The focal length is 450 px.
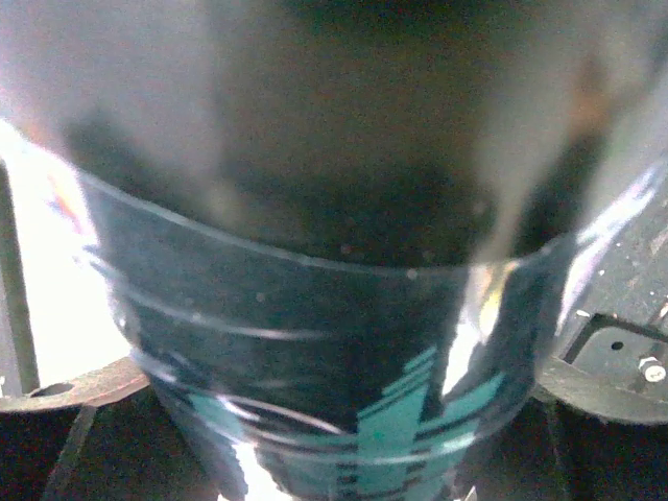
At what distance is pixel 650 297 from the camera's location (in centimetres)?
21.3

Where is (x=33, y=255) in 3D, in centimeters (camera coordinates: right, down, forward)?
(-16.6, 0.3, 26.4)

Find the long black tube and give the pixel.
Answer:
[348,344]

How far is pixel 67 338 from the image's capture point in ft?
0.949

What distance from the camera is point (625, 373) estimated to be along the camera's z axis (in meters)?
0.228

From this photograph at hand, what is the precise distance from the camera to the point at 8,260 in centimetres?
25.5

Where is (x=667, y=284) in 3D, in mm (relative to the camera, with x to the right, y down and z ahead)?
(165, 17, 208)

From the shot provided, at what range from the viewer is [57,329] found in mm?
287

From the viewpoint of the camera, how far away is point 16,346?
0.277 meters

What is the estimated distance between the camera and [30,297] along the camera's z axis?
0.913 feet

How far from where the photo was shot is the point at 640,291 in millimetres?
213
